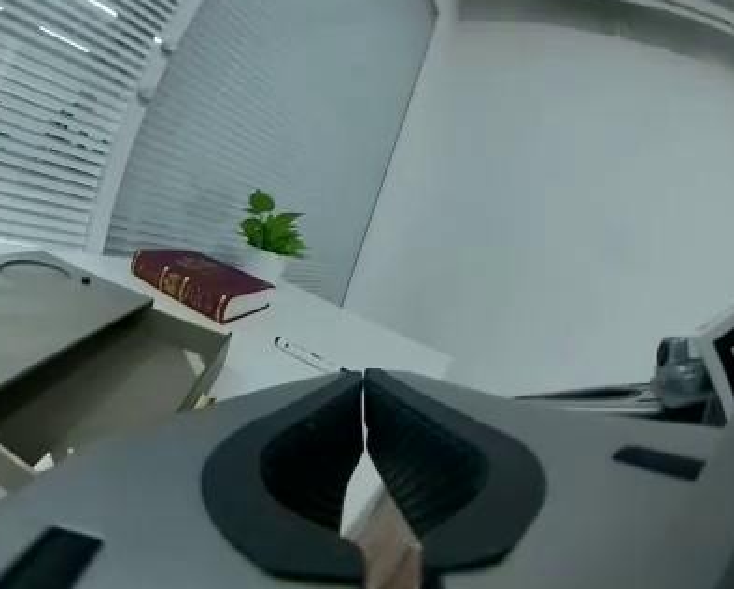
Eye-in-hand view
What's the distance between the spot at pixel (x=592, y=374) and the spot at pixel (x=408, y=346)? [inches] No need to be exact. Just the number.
50
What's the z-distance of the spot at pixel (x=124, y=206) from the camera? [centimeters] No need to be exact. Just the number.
45
